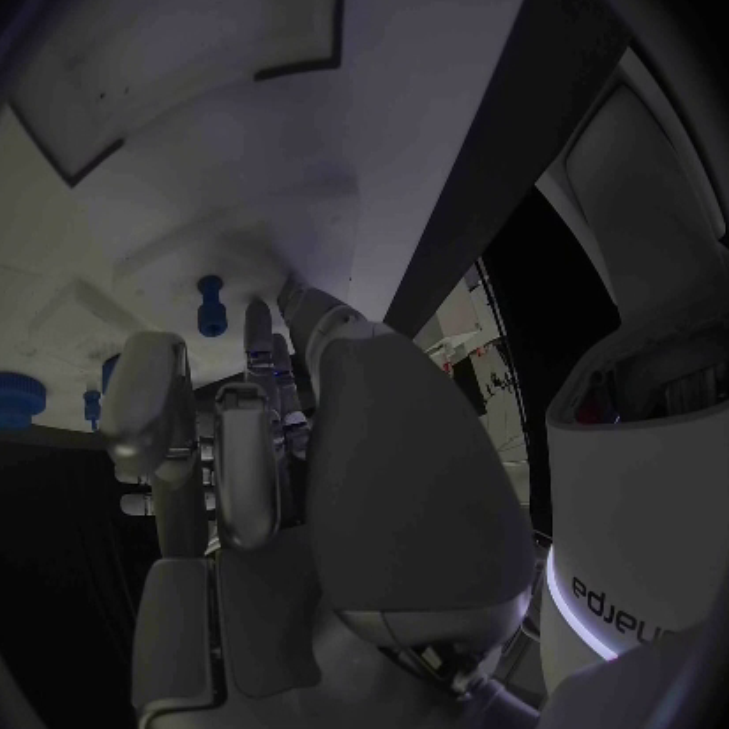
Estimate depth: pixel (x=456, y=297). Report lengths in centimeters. around 142.3 centimeters
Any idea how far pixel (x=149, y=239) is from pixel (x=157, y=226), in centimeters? around 0.6 centimeters
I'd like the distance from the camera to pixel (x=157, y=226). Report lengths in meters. around 0.060 meters
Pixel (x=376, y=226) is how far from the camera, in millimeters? around 117 millimeters
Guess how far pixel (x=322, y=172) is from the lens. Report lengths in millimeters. around 77 millimeters
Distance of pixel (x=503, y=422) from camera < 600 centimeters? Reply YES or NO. YES
